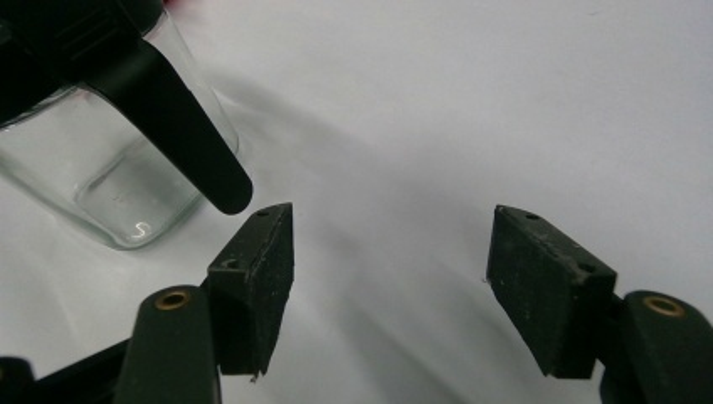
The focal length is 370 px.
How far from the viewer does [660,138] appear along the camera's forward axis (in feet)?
0.460

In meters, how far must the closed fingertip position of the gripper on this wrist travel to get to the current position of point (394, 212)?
0.028

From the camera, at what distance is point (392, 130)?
6.51 inches

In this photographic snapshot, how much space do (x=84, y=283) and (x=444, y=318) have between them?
13.7cm

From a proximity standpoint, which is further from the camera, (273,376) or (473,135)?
(473,135)

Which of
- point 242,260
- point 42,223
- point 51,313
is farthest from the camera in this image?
point 42,223

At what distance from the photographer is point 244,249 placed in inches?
2.83

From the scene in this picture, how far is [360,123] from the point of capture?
17.1 centimetres

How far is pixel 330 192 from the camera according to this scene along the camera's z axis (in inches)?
5.92

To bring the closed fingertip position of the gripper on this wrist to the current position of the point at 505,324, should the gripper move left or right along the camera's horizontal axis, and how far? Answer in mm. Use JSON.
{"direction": "right", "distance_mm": 37}

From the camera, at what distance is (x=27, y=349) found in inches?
5.11

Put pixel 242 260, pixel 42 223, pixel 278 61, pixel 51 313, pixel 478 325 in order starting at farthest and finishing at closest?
1. pixel 278 61
2. pixel 42 223
3. pixel 51 313
4. pixel 478 325
5. pixel 242 260

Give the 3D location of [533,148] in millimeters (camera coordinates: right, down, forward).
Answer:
(72, -21, 147)

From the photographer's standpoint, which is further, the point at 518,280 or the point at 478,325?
the point at 478,325

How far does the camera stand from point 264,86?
199mm

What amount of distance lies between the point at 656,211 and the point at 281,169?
142 millimetres

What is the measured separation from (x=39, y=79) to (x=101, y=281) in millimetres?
83

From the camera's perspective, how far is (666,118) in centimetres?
14.5

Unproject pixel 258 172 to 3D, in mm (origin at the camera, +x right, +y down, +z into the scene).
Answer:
(-44, -13, 164)

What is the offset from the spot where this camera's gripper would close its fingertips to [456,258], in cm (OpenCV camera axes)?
(2.6, 1.3, 1.3)

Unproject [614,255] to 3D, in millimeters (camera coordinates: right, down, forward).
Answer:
(83, 17, 117)

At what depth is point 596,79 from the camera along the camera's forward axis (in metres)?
0.164

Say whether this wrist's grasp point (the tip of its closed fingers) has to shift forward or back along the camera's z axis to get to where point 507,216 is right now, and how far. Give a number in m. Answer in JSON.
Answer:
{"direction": "back", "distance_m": 0.026}

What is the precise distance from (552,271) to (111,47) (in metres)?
0.115

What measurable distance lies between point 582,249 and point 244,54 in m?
0.213

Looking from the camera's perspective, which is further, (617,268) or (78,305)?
(78,305)

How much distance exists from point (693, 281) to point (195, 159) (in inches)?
6.05
